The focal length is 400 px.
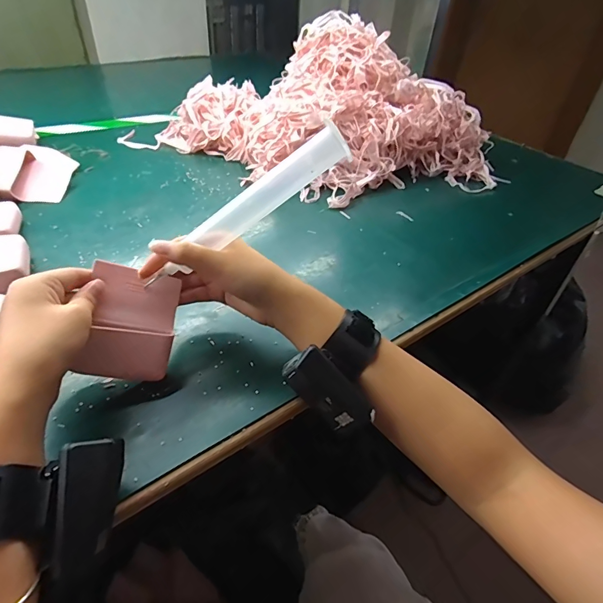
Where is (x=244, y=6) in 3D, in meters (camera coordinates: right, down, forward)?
(-0.289, -1.485, 2.034)

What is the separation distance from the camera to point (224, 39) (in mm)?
2101

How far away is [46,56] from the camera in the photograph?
1.52 meters

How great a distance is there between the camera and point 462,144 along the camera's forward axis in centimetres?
66.8

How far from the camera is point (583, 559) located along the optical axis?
23.1 cm

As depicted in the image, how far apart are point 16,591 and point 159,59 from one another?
186.7 centimetres

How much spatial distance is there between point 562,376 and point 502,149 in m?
0.79

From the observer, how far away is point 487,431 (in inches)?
11.65

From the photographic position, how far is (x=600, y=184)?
66.7 cm

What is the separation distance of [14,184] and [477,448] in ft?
1.96

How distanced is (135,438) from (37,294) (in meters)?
0.12

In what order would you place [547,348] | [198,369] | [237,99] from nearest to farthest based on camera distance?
[198,369]
[237,99]
[547,348]

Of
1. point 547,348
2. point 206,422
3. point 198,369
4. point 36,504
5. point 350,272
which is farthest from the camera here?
point 547,348

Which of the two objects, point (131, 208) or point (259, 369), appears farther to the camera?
point (131, 208)

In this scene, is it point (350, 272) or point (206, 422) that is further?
point (350, 272)

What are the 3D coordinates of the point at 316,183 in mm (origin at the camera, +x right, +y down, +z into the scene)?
(23, -174, 599)

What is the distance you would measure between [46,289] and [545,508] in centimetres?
36.0

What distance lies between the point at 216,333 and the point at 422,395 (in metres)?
0.19

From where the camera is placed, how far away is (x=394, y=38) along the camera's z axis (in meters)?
2.19

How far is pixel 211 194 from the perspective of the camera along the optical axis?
1.916 feet

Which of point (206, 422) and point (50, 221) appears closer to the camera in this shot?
point (206, 422)

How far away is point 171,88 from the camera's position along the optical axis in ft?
5.61

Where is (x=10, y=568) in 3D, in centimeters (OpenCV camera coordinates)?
(-14.7, 13.5, 20.4)
